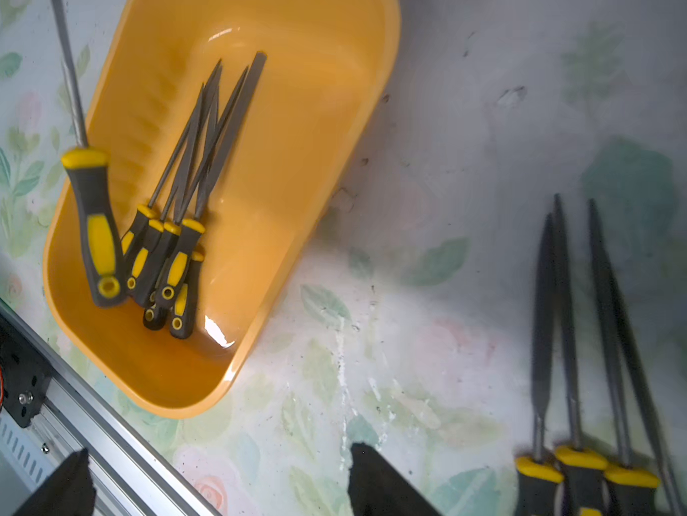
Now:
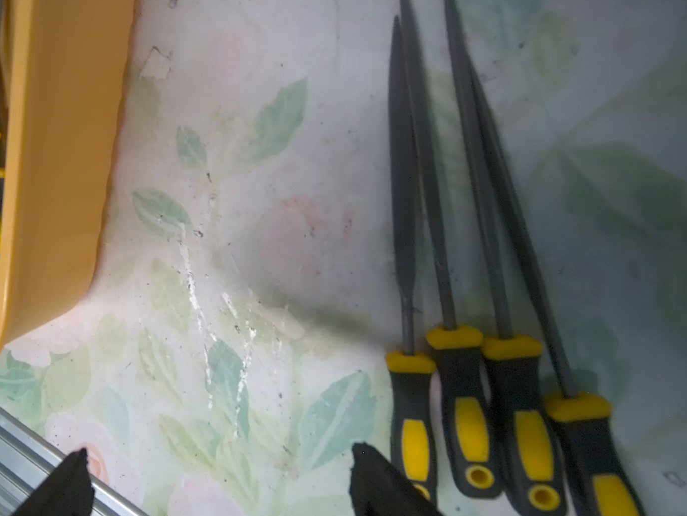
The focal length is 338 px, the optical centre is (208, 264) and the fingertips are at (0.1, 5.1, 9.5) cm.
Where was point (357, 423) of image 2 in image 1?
[480, 510]
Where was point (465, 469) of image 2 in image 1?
out of view
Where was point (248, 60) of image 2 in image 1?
[421, 214]
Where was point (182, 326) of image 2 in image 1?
[326, 397]
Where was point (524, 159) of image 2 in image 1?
[647, 334]
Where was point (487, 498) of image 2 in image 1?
out of view
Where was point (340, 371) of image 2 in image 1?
[469, 463]
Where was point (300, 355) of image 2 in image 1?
[433, 442]
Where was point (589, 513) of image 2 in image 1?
out of view
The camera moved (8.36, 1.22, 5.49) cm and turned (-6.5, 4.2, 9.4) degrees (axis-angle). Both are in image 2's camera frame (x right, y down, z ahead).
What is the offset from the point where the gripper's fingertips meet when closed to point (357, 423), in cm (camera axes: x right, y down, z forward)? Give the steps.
Match in image 1: (480, 510)
Lens distortion: small
With the camera's turn undone = (480, 510) rotated by (6.5, -4.2, -9.4) degrees = (455, 406)
Parallax in x = 455 - 357 = 98 px
Pixels from centre = 455 - 208 = 247 px
Depth = (focal length × move right - pixels from centre × move ahead) / parallax = (338 × 8.36 - 247 × 5.49) / 98 = (2825.68 - 1356.03) / 98 = 1469.65 / 98 = 15.0 cm
Right of the camera ≈ 6.6 cm
Down from the camera ≈ 6.5 cm
Offset = (right, down, depth) - fingertips = (6.6, 6.5, 15.0) - (0.1, 5.1, 9.5) = (6.5, 1.4, 5.5) cm
Between the fingers? no
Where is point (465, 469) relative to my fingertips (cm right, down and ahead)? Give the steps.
Match in image 1: out of view, so can't triangulate
Depth by eye ≈ 12.4 cm
Right of the camera ≈ 9.5 cm
Down from the camera ≈ 7.0 cm
Offset = (right, down, depth) - fingertips = (9.5, 7.0, 12.4) - (0.1, 5.1, 9.5) = (9.4, 1.9, 2.9) cm
Between the fingers? no
